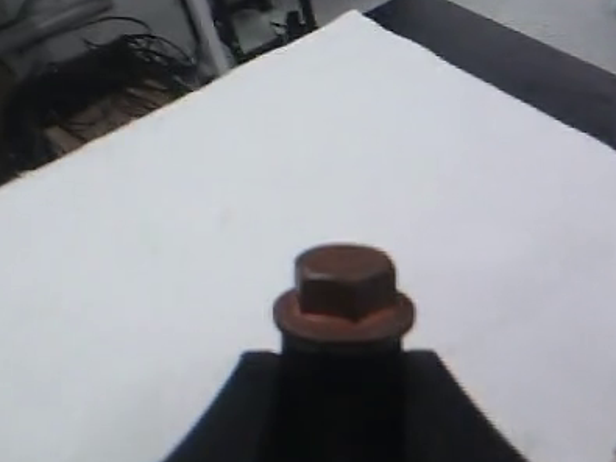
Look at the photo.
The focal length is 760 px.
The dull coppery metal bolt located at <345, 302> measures 1.8 centimetres across.
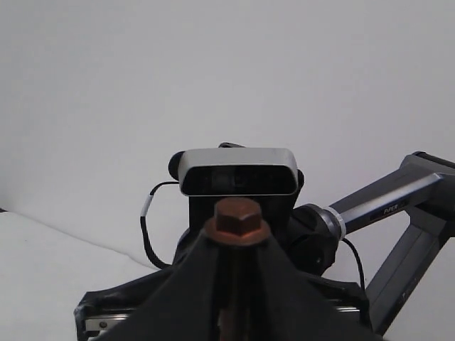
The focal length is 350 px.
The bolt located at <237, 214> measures 1.4 centimetres across.
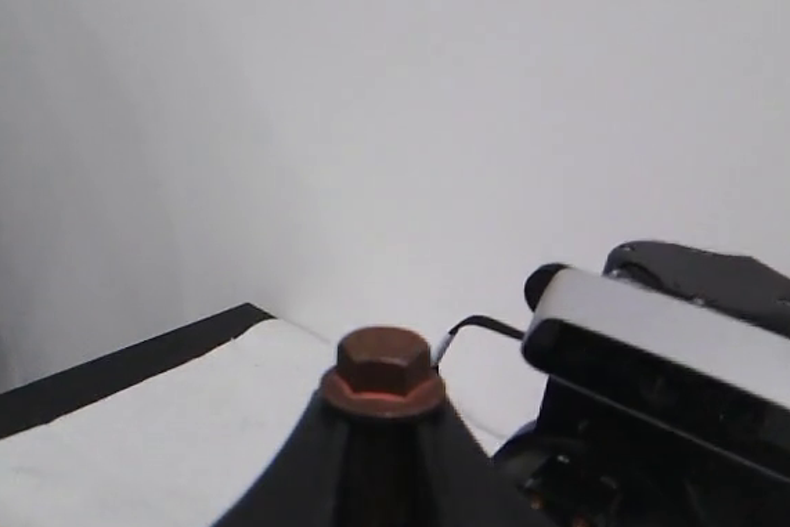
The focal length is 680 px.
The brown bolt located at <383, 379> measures 1.8 centimetres across.
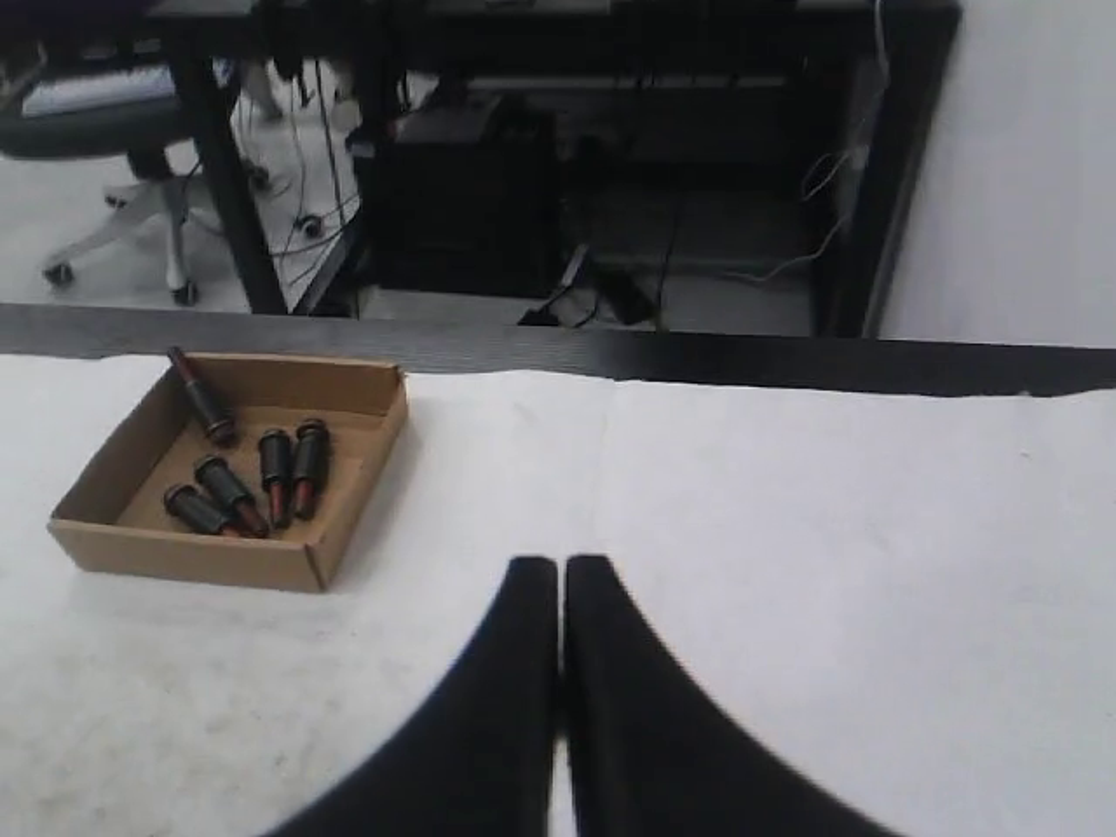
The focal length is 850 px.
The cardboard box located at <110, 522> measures 16.7 centimetres across.
